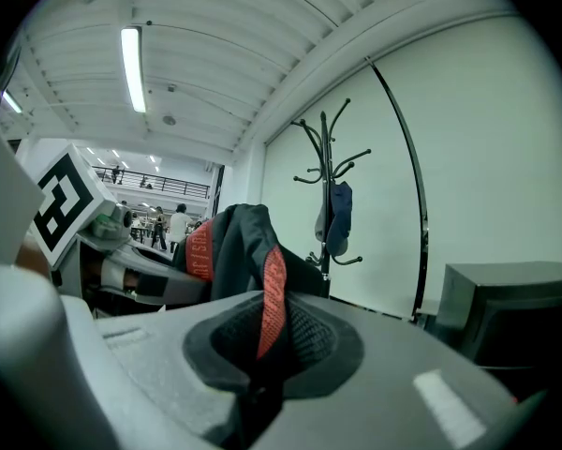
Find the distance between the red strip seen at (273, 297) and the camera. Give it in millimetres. Approximately 87mm.
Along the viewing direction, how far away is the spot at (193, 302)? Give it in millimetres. The spot at (193, 302) sits about 111mm away.
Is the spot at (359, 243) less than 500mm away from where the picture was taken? no
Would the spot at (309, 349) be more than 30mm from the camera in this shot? yes
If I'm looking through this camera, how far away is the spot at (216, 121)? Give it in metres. It's 1.950m away.
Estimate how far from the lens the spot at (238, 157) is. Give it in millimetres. About 2681mm from the camera.
